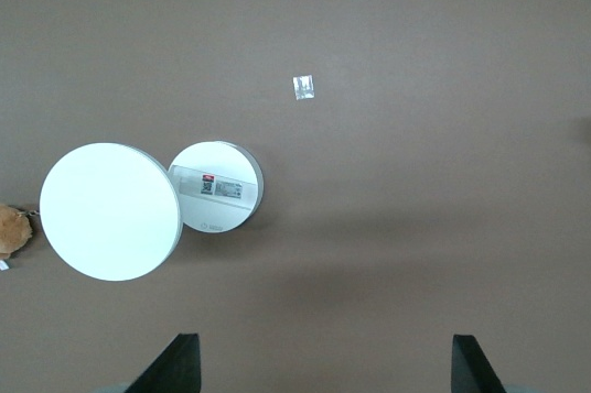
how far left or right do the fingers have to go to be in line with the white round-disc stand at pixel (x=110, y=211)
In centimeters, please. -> left: 19
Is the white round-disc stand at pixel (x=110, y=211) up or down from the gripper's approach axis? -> up
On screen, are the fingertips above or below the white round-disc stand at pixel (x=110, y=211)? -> below
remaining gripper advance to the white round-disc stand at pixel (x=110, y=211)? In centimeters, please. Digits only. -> 19
